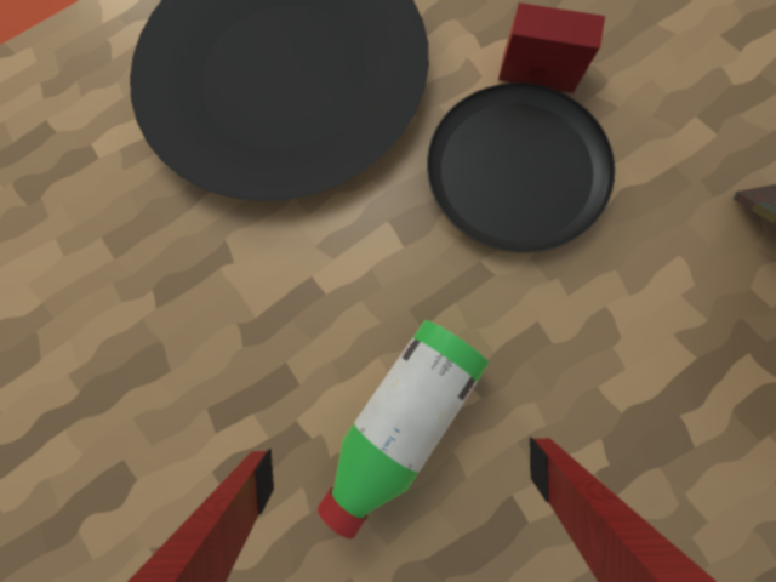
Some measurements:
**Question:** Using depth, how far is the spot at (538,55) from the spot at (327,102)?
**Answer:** about 17.3 cm

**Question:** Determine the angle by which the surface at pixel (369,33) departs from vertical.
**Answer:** about 73 deg

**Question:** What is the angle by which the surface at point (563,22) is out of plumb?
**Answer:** about 90 deg

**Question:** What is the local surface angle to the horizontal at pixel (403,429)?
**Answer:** about 3 deg

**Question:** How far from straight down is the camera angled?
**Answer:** about 12 deg

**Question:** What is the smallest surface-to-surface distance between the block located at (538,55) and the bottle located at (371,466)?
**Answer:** about 22.2 cm

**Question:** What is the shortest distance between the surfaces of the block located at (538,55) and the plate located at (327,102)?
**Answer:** about 6.0 cm

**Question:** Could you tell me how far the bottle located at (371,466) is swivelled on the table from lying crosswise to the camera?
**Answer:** about 55 deg

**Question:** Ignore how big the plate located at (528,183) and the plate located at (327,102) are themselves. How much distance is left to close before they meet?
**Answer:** about 2.0 cm

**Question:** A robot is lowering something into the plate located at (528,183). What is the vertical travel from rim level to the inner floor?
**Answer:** about 1.0 cm

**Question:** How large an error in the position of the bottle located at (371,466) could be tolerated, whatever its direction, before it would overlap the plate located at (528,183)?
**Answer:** about 7.5 cm

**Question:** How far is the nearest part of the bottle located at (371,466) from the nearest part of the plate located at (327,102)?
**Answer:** about 12.5 cm

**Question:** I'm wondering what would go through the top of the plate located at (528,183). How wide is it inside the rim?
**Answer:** about 14.4 cm

